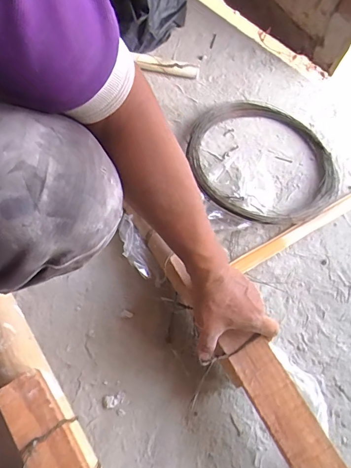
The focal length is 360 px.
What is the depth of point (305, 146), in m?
0.68
